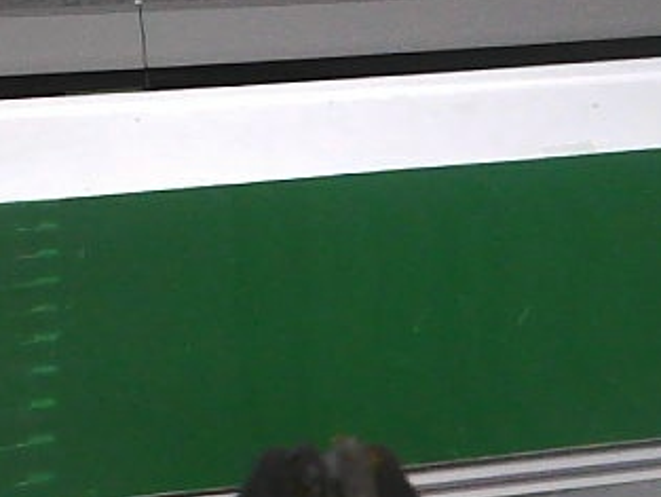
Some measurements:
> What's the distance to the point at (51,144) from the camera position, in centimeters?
55.2 cm
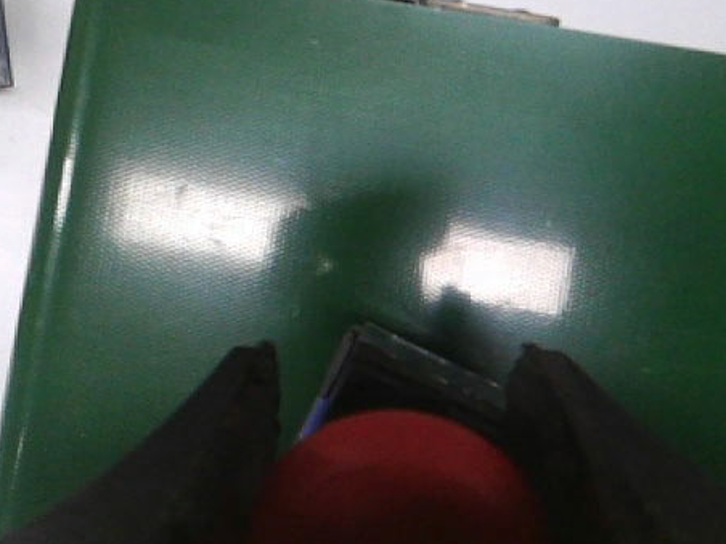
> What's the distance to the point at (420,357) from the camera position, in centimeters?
14.6 cm
